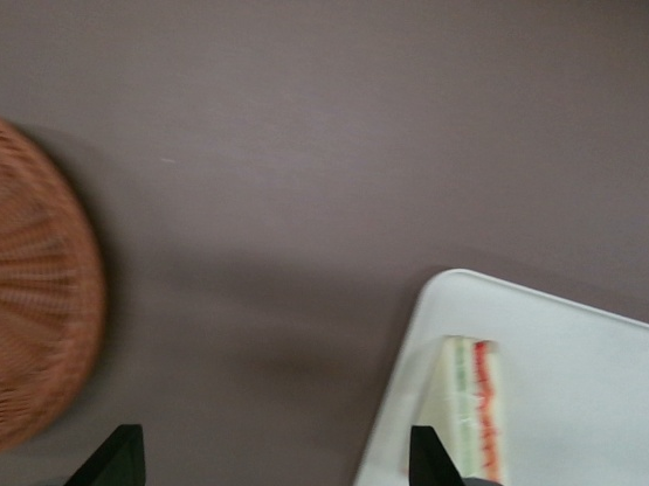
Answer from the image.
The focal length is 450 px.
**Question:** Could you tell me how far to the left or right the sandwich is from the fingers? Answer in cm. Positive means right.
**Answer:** +14.5

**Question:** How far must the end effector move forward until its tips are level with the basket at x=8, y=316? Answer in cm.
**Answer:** 22.5

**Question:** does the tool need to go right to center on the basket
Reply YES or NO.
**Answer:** NO.

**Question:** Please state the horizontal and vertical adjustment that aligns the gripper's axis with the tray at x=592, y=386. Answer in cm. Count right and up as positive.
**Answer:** [+28.0, -8.7]

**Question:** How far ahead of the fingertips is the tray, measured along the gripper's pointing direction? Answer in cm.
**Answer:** 25.6

